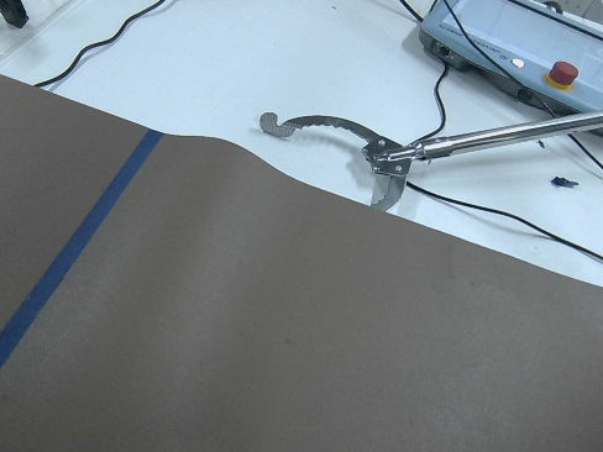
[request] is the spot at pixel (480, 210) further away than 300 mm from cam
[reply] Yes
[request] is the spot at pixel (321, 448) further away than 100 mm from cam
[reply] Yes
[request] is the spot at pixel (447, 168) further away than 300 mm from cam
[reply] Yes
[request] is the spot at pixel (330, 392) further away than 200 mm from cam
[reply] Yes
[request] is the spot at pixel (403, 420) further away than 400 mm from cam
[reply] No
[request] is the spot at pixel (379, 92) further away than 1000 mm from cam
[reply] No
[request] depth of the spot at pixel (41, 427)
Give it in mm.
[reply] 229
